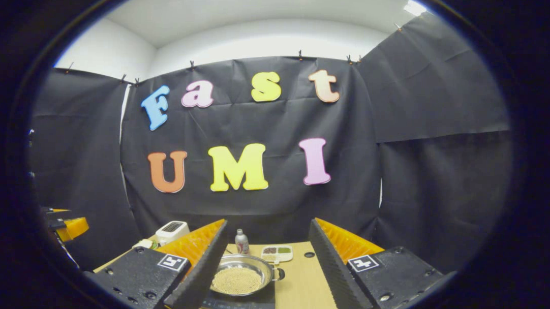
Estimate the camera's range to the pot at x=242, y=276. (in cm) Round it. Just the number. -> 46
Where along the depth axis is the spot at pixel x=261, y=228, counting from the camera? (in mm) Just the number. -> 925
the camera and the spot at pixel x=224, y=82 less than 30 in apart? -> no
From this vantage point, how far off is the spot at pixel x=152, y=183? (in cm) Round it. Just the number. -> 93
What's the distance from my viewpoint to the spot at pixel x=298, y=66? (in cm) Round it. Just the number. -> 107
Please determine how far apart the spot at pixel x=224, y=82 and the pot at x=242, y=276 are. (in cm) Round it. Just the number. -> 132
